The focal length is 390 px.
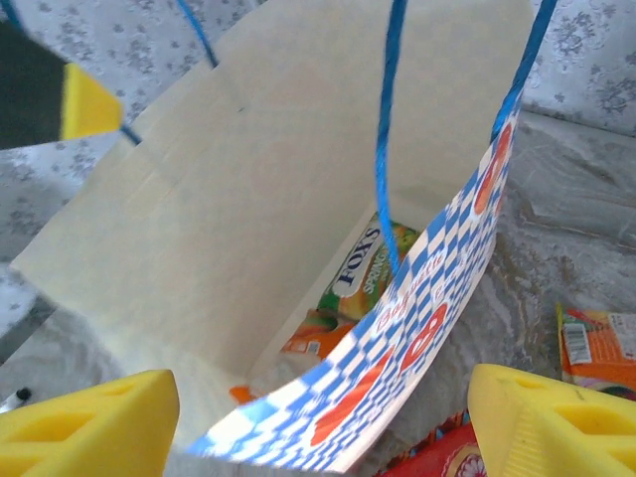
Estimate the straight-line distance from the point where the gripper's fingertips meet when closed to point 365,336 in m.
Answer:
0.054

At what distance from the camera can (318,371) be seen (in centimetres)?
13.3

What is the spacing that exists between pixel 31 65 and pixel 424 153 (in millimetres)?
297

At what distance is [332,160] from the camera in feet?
1.322

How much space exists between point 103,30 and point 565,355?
667 mm

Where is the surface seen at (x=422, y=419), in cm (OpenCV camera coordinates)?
(9.5, 16.6, 35.4)

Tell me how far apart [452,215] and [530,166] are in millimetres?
365

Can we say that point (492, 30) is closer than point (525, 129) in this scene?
Yes

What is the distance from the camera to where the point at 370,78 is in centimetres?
31.9

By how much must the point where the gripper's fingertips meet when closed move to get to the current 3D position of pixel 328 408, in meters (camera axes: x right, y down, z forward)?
(0.003, 0.039, 0.076)

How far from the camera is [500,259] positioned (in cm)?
40.8

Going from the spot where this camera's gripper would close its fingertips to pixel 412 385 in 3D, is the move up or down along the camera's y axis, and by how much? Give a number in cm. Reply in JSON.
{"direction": "down", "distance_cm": 7.9}

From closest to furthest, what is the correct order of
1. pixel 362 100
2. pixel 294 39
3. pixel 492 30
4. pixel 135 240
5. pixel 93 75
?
pixel 492 30, pixel 135 240, pixel 294 39, pixel 362 100, pixel 93 75

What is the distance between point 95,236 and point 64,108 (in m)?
0.086

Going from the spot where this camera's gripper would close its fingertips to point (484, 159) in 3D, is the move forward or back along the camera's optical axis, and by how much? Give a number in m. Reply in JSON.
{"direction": "forward", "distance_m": 0.057}

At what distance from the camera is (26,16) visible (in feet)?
1.532

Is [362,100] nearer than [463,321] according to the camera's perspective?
Yes

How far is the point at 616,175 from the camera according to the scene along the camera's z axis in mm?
414

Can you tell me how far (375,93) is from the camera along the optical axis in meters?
0.335

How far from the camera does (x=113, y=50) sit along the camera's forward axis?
54.8 centimetres

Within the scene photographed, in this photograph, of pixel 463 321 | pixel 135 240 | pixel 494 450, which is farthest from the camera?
pixel 463 321

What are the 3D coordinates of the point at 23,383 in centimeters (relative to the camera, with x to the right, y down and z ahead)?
(-41.0, 19.9, 53.2)

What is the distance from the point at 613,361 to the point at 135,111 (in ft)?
2.206

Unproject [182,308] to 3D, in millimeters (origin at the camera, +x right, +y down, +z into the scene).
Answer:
(-115, 59, 326)

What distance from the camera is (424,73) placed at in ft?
0.894

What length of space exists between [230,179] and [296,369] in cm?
20.9

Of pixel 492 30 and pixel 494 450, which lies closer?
pixel 494 450
